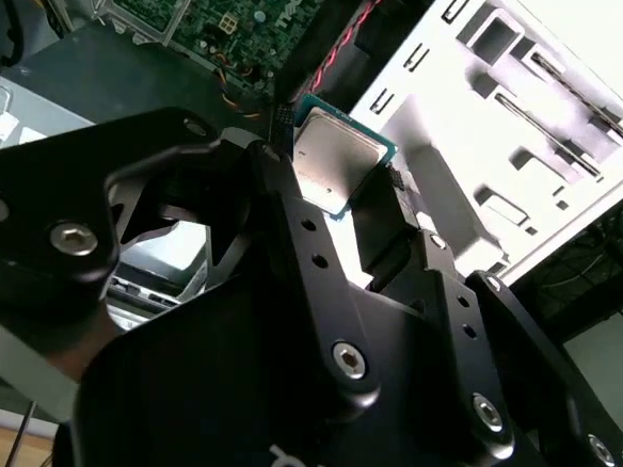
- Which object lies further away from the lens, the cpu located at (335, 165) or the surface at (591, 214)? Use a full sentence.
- Of the two, the cpu located at (335, 165) and the surface at (591, 214), the farther is the surface at (591, 214).
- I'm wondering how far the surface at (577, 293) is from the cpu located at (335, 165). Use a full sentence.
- The segment joining the cpu located at (335, 165) and the surface at (577, 293) has a length of 191.9 cm.
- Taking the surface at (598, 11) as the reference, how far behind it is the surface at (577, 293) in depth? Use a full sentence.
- Relative to the surface at (598, 11), the surface at (577, 293) is further back by 140.0 cm.
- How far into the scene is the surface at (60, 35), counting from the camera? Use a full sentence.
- The distance from the camera to the surface at (60, 35) is 28.4 cm.
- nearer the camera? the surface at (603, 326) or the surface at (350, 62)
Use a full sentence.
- Looking at the surface at (603, 326) and the surface at (350, 62), what sits nearer the lens is the surface at (350, 62).
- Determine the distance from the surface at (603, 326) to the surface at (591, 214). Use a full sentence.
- Going straight from the surface at (603, 326) to the surface at (591, 214) covers 115.9 cm.
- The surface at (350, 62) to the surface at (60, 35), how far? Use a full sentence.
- From the surface at (350, 62) to the surface at (60, 35) it is 22.4 cm.
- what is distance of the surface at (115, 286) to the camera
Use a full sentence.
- Looking through the camera, the surface at (115, 286) is about 24.9 cm away.
